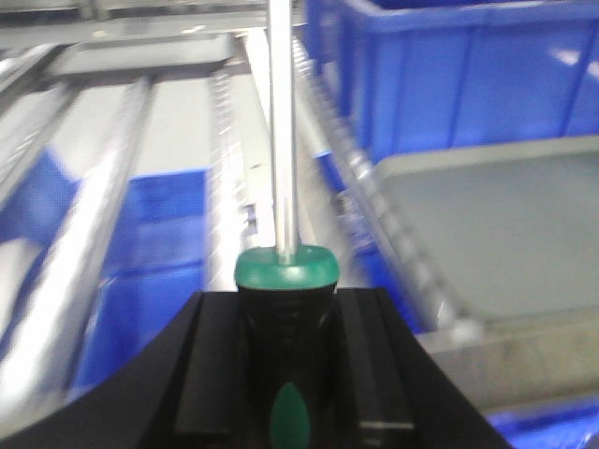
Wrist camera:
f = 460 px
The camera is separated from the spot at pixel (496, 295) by 35.0 centimetres.
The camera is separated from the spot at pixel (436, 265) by 37.6 centimetres.
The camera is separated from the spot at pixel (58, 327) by 37.4 centimetres.
